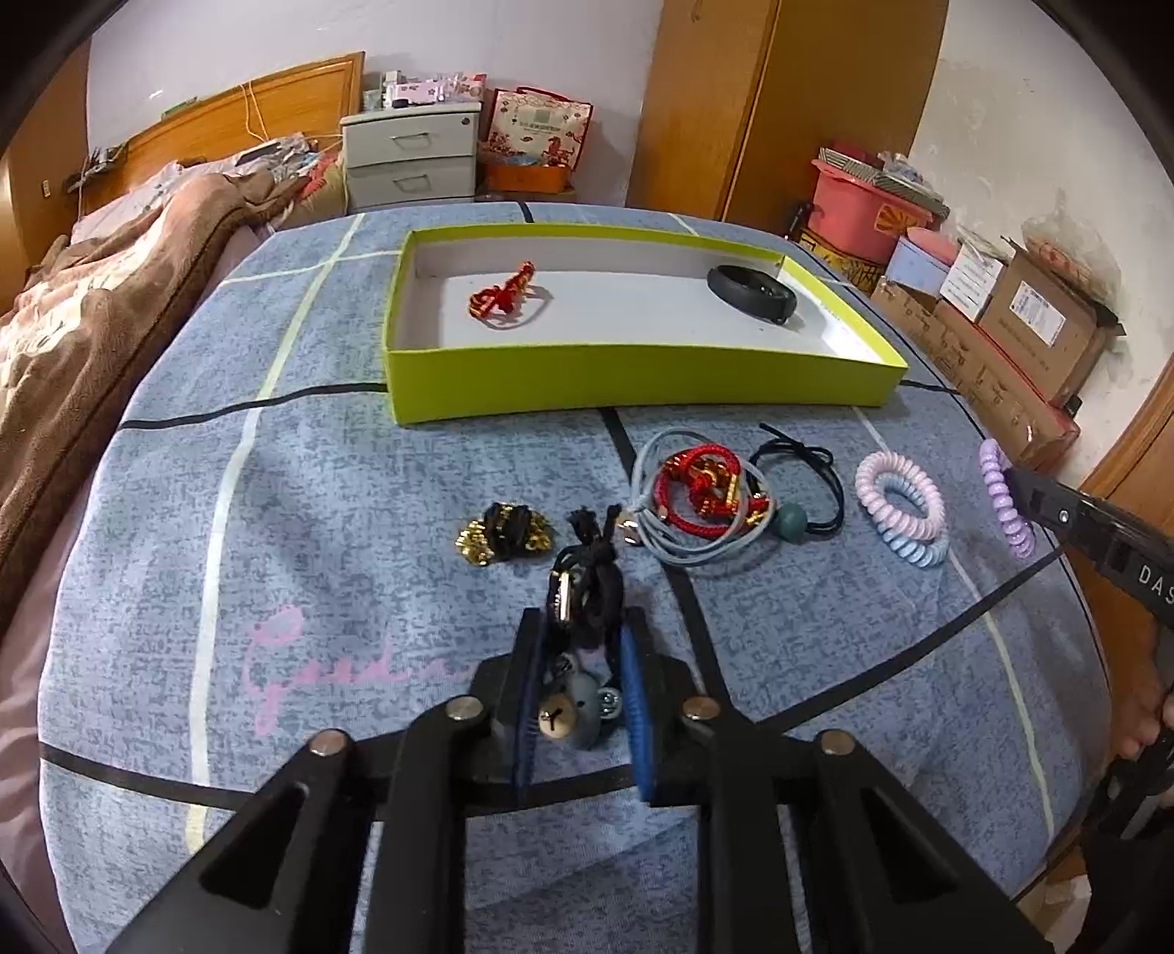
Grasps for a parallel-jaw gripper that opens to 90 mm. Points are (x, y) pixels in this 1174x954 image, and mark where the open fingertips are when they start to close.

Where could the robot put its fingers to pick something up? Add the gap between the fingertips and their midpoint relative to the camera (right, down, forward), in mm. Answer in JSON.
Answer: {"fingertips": [[607, 457], [783, 556]], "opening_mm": 73, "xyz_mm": [41, 0, 155]}

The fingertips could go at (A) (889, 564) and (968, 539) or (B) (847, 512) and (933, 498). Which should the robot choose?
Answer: B

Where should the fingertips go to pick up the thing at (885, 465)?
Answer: [[857, 451], [927, 579]]

